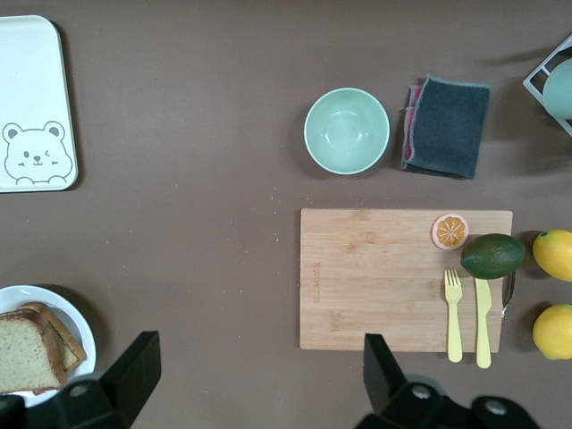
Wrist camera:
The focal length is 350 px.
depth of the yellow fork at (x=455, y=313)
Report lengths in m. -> 0.556
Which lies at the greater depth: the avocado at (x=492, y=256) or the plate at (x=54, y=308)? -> plate
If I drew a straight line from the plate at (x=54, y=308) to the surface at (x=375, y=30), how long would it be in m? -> 0.693
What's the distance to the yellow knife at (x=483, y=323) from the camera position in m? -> 0.558
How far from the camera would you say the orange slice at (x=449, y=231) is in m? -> 0.538
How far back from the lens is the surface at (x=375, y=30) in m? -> 0.519
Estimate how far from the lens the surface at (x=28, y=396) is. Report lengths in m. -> 0.606
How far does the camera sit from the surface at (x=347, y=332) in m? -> 0.574
